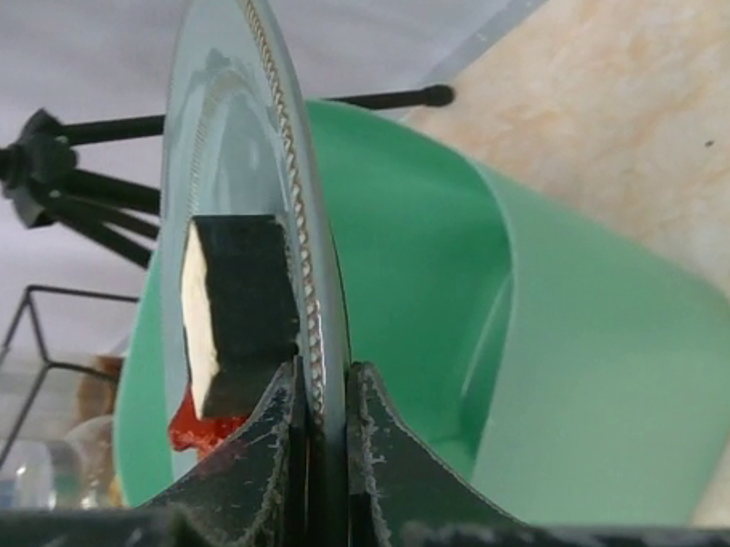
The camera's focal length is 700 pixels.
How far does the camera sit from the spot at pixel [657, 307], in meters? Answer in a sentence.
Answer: The range from the camera to the spot at pixel [657, 307] is 0.282 m.
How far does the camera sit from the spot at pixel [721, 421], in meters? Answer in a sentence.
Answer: The range from the camera to the spot at pixel [721, 421] is 0.349 m.
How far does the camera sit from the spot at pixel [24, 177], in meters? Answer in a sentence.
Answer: The range from the camera to the spot at pixel [24, 177] is 0.378 m.
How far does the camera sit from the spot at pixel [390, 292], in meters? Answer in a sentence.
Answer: The range from the camera to the spot at pixel [390, 292] is 0.440 m.
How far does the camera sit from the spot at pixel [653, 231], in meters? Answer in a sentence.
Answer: The range from the camera to the spot at pixel [653, 231] is 0.433 m.
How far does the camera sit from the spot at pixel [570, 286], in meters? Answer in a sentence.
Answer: The range from the camera to the spot at pixel [570, 286] is 0.222 m.
